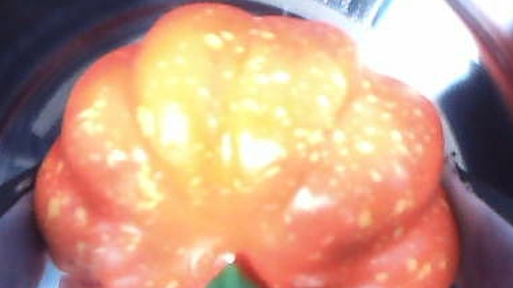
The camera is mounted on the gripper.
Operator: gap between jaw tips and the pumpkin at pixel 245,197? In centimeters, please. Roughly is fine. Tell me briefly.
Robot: The pumpkin at pixel 245,197 is located 4 cm from the end effector's fingertips.
